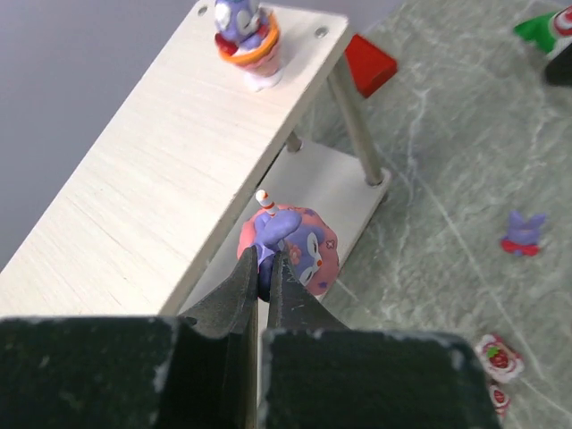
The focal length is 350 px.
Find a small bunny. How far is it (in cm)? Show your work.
Position in the image: (521, 240)
Endpoints: (508, 229), (539, 236)
Apparent span = sqrt((539 - 508)^2 + (236 - 229)^2) = 32 px
True span: about 3.8 cm
Depth = focal length * true span / apparent span = 350 * 3.8 / 32 = 41.6 cm
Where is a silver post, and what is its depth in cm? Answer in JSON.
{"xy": [340, 80], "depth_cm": 33.7}
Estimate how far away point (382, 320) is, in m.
0.522
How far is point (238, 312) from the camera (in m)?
0.082
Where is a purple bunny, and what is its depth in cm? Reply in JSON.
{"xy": [239, 18], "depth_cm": 23.8}
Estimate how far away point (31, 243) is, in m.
0.346
